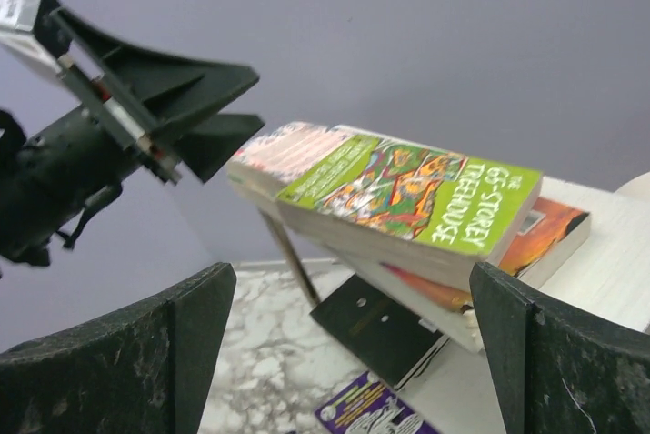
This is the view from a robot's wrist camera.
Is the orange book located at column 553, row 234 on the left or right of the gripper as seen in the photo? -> right
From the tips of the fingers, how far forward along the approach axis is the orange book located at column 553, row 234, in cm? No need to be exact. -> 10
